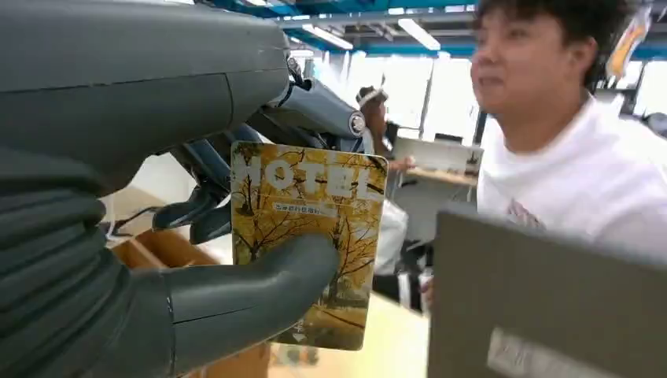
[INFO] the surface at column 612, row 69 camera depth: 133.2 cm.
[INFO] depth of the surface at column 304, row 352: 39.5 cm.
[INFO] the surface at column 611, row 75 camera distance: 134.6 cm.
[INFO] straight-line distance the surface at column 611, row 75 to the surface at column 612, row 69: 2.6 cm.
